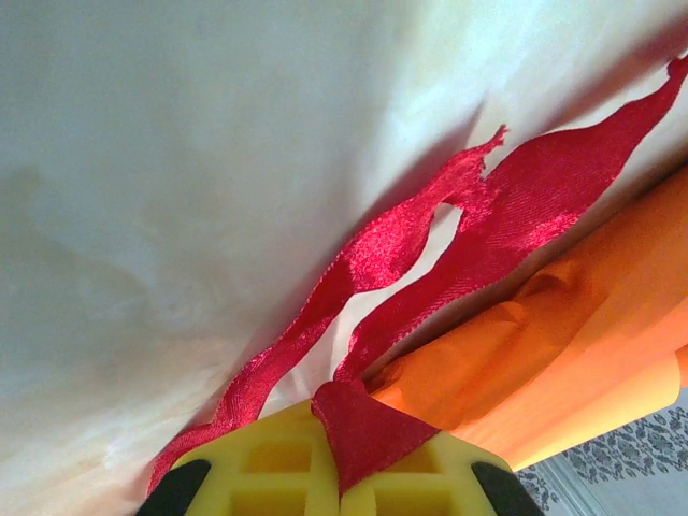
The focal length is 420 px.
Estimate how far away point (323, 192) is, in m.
0.06
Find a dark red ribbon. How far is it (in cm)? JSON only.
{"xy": [535, 194], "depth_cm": 8.9}
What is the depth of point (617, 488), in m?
0.63
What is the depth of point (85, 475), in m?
0.10
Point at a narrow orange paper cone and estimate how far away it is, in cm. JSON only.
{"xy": [574, 359], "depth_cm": 14.0}
